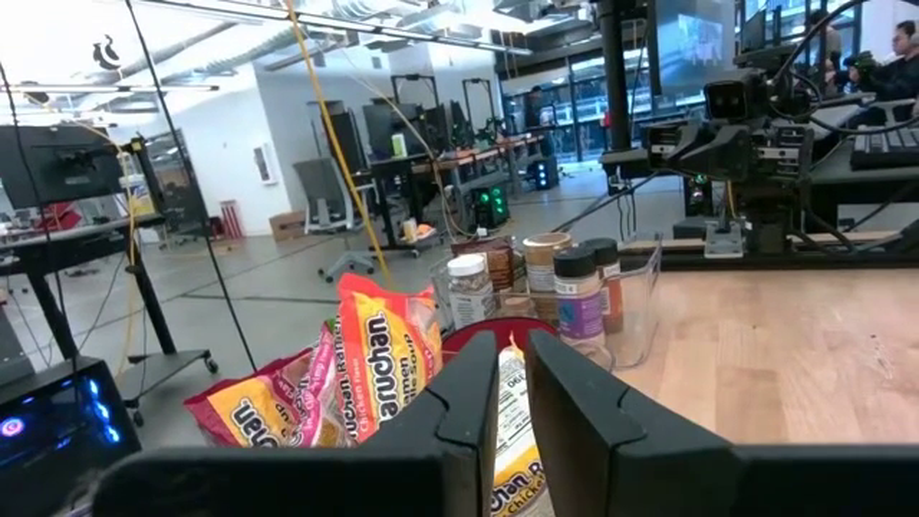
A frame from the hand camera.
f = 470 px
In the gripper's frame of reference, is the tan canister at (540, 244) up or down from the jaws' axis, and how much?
0.111m down
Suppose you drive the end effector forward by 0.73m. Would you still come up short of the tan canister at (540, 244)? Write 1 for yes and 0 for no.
0
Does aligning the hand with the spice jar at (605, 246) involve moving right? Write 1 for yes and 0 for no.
1
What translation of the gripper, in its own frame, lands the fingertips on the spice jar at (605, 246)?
0.145m right / 0.102m down / 0.392m forward
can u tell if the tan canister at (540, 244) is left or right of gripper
right
